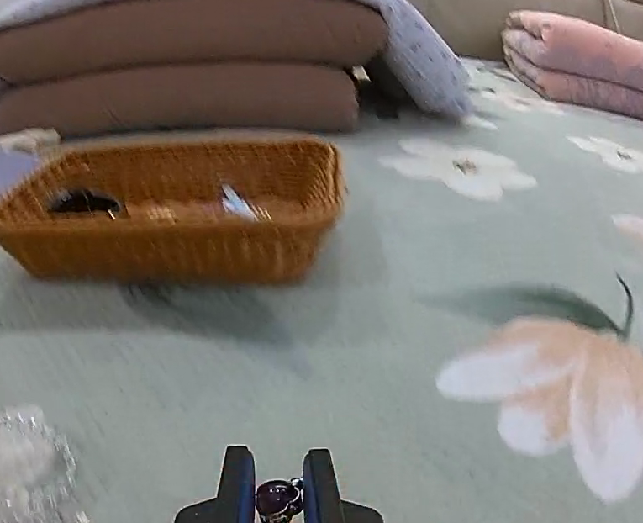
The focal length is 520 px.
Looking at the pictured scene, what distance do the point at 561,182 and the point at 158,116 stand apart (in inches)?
22.64

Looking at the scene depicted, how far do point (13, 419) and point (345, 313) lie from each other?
0.225 m

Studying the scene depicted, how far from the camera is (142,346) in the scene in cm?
31.2

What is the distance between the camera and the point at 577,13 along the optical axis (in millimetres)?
1517

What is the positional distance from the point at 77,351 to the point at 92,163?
252 millimetres

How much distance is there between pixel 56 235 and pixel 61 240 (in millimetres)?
16

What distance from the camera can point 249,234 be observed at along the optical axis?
13.29 inches

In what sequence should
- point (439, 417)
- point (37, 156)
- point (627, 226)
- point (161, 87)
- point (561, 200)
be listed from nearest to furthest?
point (439, 417) < point (627, 226) < point (561, 200) < point (37, 156) < point (161, 87)

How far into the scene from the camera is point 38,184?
427mm

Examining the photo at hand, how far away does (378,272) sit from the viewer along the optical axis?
0.396 metres

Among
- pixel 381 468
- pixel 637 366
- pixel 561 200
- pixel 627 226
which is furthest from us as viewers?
pixel 561 200

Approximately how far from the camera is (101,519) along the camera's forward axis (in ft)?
0.664

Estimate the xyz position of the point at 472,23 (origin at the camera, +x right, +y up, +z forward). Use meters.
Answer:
(0.517, 0.813, 1.570)

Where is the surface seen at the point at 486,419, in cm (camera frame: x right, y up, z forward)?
(9.3, -8.4, 26.6)

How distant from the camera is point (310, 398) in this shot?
278 mm

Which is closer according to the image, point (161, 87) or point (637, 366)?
point (637, 366)

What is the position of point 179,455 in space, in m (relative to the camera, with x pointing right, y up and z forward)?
(-0.071, -0.097, 0.239)

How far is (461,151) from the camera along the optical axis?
69.2 cm

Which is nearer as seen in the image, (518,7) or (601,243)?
(601,243)

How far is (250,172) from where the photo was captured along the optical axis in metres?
0.486

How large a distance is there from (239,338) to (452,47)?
160.3cm

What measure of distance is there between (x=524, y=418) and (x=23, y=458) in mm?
278

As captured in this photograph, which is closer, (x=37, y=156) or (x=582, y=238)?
(x=582, y=238)
